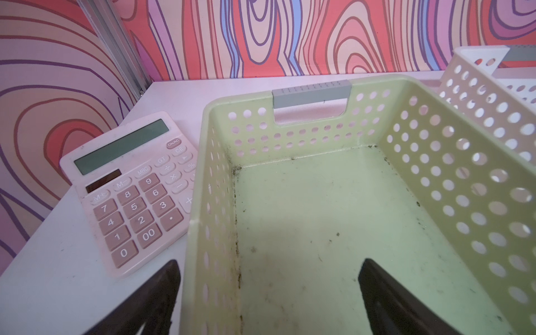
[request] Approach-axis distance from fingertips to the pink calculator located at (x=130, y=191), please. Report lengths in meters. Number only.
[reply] 0.101
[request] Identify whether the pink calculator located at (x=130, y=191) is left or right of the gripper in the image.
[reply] left
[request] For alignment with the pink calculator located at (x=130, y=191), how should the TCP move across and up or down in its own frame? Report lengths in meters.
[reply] left: 0.141; down: 0.022
